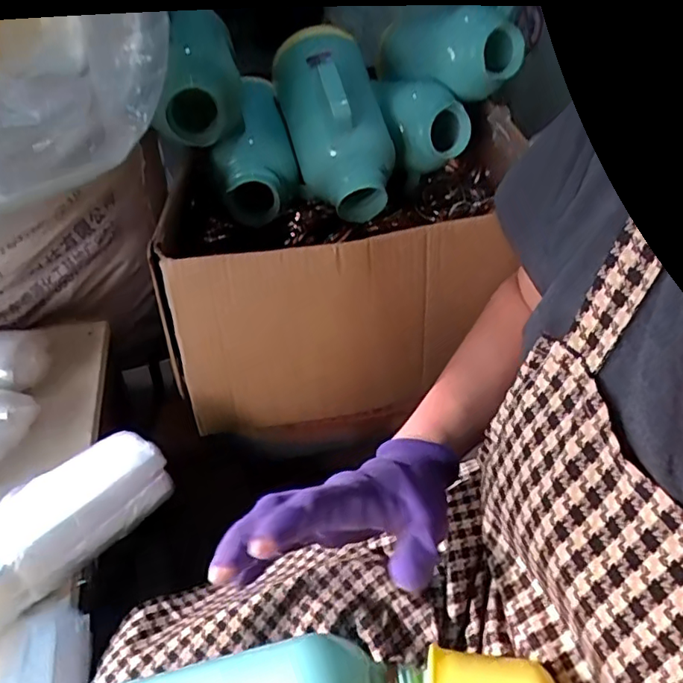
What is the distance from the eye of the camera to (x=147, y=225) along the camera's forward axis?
0.88 metres

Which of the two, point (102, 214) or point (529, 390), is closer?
point (529, 390)

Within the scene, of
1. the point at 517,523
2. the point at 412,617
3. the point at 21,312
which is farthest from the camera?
the point at 21,312

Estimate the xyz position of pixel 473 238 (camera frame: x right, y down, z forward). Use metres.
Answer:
(0.137, -0.106, 0.594)

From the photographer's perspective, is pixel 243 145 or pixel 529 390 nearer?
pixel 529 390

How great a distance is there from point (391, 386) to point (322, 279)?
0.16 m

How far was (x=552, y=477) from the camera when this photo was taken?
0.28m

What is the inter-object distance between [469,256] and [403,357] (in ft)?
0.42

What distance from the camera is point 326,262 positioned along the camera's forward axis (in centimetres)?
55.1

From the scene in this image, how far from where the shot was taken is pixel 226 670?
31.1cm

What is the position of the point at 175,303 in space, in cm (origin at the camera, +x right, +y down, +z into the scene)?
(-15.1, -3.4, 52.2)

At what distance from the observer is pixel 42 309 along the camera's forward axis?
2.427 feet

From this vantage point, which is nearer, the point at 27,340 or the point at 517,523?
the point at 517,523

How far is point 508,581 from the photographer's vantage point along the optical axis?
33.1 centimetres

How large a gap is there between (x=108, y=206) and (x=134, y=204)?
0.08m

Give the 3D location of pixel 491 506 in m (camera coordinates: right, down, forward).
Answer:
(0.087, 0.096, 0.333)

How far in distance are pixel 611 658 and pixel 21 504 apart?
0.44m

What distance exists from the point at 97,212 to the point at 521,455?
638 millimetres

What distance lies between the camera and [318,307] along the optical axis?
56.6cm

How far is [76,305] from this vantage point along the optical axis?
2.588ft

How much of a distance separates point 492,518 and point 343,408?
31.0 cm

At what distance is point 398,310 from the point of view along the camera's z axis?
23.81 inches

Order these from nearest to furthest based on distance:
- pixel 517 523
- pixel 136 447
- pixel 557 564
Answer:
pixel 557 564 < pixel 517 523 < pixel 136 447
